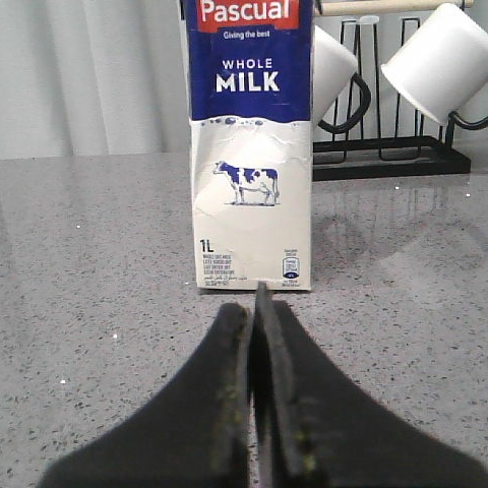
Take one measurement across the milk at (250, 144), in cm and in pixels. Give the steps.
Real size: about 6.9 cm
Edge pixels: (191, 144), (311, 144)
Size in the image = 311 - 191 = 120 px
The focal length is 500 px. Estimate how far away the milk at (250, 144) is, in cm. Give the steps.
Depth = focal length * real size / size in the image = 500 * 6.9 / 120 = 28.8 cm
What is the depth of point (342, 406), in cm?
7.3
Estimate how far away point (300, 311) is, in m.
0.300
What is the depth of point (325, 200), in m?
0.484
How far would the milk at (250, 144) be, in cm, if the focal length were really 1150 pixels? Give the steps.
Depth = focal length * real size / size in the image = 1150 * 6.9 / 120 = 66.1 cm
